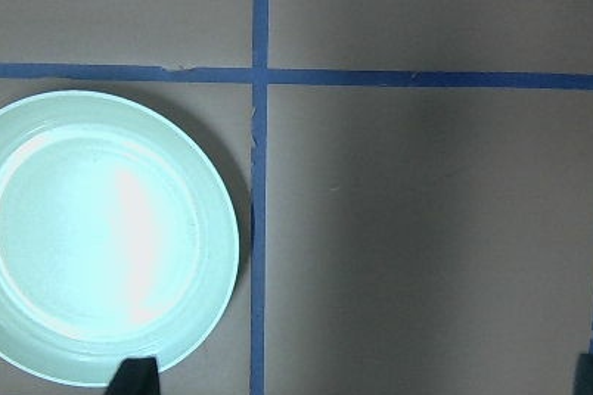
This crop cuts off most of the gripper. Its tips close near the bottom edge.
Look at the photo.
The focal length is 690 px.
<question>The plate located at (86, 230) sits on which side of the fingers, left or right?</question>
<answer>left</answer>
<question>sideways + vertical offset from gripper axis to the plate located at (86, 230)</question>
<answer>left by 17.3 cm; down by 3.8 cm</answer>
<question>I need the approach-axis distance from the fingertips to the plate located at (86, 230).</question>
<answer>~29.9 cm</answer>
